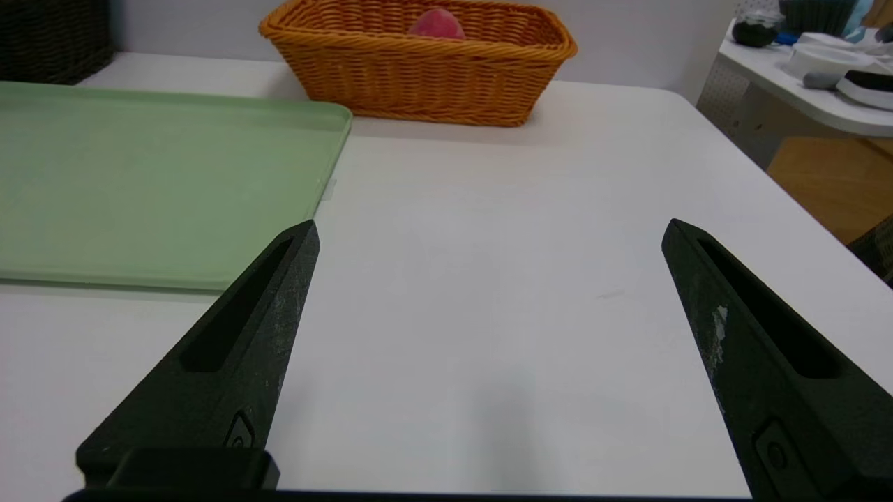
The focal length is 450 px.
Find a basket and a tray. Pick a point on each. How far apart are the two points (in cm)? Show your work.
Basket: pixel (398, 75), depth ≈ 42.5 cm
Tray: pixel (156, 182), depth ≈ 34.5 cm
Offset across the image ≈ 21.0 cm
Depth offset = 42.5 − 34.5 = 8.0 cm
Straight-line distance = √(offset across the image² + depth offset²) = √(21.0² + 8.0²) = 22.5 cm
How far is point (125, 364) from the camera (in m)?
0.223
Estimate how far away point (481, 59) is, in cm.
40.3
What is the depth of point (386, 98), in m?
0.451
